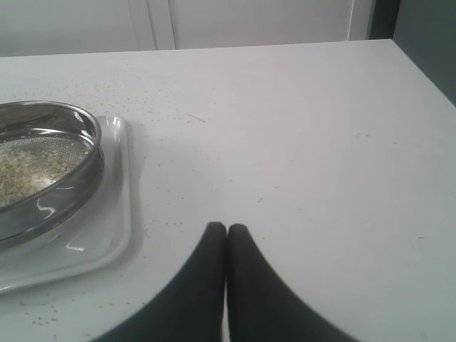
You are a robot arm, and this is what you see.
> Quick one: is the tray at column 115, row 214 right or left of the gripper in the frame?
left
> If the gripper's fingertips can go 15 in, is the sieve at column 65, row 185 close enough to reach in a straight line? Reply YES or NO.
YES
